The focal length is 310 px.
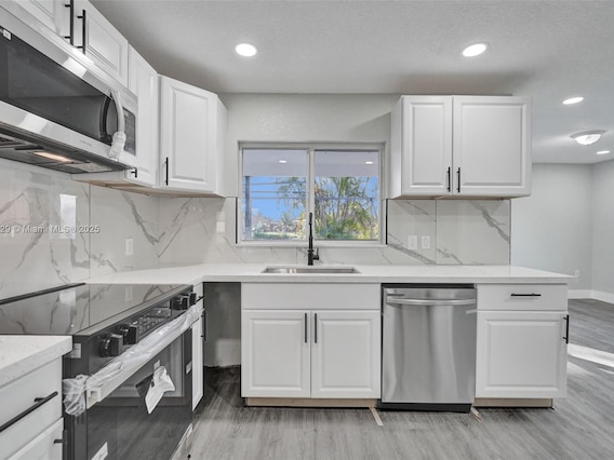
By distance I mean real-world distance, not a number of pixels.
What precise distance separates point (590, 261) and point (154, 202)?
690cm

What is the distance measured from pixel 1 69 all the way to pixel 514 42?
250 cm

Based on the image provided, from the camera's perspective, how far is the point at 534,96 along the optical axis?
2.68m

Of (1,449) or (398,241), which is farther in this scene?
(398,241)

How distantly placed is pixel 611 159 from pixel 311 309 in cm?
599

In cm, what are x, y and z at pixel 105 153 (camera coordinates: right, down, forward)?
(-89, -34, 135)

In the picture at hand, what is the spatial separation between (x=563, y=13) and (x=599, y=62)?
0.79 meters

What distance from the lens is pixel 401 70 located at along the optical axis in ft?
7.38

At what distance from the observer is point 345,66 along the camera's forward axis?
2188 mm

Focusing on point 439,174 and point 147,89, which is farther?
point 439,174

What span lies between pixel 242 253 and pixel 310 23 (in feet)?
5.78

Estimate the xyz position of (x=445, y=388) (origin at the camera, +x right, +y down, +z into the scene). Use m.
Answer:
(0.91, 1.04, 2.00)

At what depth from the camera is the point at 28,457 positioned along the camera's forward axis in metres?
0.75

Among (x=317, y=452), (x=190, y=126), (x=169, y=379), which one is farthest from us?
(x=190, y=126)

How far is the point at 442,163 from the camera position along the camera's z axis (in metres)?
2.30

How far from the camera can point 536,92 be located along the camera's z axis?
8.48ft

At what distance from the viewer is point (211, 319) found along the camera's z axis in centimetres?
264

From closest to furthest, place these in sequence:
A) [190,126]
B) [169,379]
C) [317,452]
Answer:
1. [169,379]
2. [317,452]
3. [190,126]

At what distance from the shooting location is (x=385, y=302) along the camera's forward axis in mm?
2004

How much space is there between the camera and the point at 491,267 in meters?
2.48

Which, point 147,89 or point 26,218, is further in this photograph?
point 147,89

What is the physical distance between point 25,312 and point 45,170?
2.46 ft

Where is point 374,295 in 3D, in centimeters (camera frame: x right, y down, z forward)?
(45, 43, 202)
